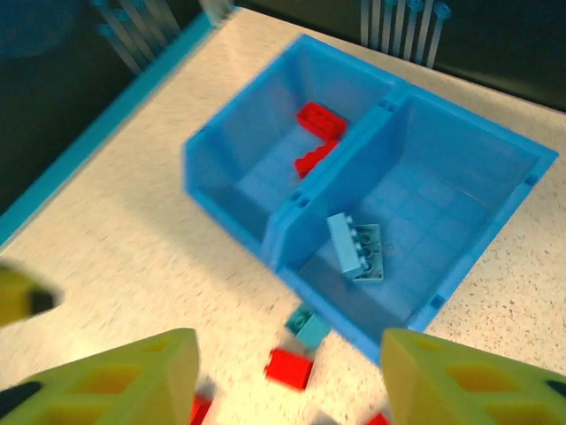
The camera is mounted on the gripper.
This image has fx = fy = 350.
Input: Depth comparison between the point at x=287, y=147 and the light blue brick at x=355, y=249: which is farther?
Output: the point at x=287, y=147
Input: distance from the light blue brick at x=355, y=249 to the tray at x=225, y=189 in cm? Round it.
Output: approximately 20 centimetres
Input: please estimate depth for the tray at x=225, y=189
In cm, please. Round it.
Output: approximately 47 centimetres
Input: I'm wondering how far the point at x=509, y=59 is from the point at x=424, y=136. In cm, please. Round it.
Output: approximately 17 centimetres
